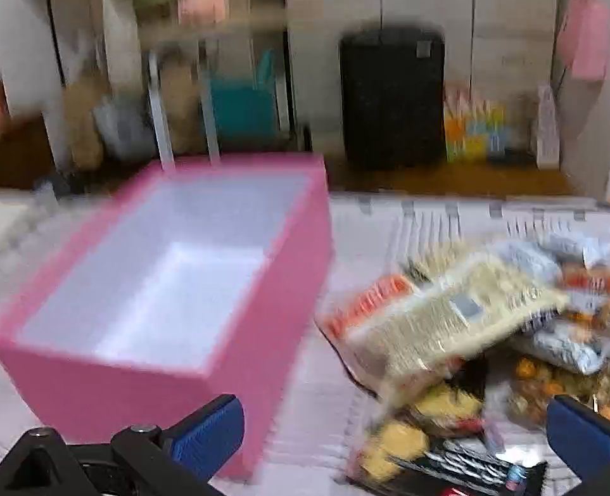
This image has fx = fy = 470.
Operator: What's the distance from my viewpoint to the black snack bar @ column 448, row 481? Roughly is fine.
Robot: Roughly 256 mm.
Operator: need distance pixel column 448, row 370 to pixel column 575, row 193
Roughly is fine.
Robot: roughly 1495 mm
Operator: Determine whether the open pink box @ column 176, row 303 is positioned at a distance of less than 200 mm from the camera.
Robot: no
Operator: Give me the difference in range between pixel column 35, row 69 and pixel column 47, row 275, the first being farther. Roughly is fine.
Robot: 1225 mm.
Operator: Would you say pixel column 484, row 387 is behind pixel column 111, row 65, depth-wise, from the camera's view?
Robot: no
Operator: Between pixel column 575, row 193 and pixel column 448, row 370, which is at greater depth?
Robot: The farther one is pixel column 575, row 193.
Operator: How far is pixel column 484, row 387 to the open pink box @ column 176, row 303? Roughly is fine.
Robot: They're about 316 mm apart.
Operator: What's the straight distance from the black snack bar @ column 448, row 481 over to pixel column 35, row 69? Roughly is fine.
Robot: Roughly 1999 mm.
